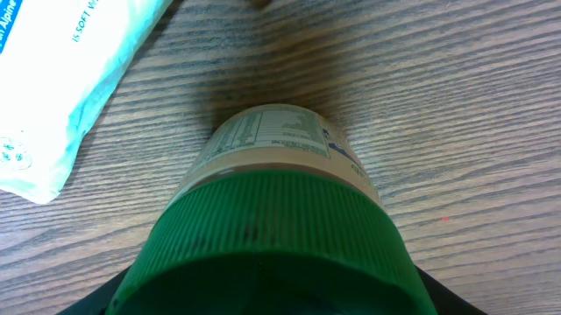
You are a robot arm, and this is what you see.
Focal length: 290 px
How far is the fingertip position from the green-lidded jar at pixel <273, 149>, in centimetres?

4.2

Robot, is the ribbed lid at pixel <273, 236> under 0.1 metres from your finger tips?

Yes.

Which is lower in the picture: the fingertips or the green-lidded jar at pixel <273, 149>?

The fingertips.

